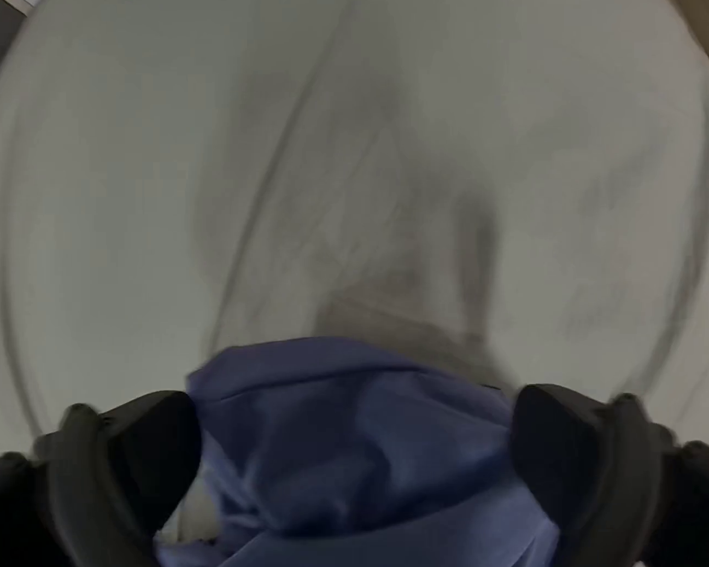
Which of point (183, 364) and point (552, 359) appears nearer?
point (552, 359)

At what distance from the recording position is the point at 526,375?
0.130 m

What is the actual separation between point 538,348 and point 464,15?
19.6 cm

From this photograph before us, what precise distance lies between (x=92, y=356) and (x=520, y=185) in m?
0.280

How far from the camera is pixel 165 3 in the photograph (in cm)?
16.8

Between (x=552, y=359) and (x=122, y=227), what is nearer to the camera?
(x=552, y=359)

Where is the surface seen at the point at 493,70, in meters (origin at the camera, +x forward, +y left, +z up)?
(0.134, -0.079, 0.115)

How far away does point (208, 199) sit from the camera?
151 millimetres

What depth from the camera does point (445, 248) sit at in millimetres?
136

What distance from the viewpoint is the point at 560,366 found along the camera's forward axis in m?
0.128

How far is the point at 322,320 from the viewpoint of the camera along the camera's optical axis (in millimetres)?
142

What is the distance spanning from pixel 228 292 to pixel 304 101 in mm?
108

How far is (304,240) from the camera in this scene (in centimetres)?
14.4

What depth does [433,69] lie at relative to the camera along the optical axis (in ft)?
0.452

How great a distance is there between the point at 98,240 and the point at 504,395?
0.840 feet

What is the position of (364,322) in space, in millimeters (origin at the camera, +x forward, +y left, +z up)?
(139, -5, -18)

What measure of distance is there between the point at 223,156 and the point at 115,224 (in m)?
0.091

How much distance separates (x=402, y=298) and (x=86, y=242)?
0.213 m

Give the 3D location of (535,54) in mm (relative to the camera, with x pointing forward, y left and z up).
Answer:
(130, -110, 132)

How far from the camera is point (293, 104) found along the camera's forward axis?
0.147m
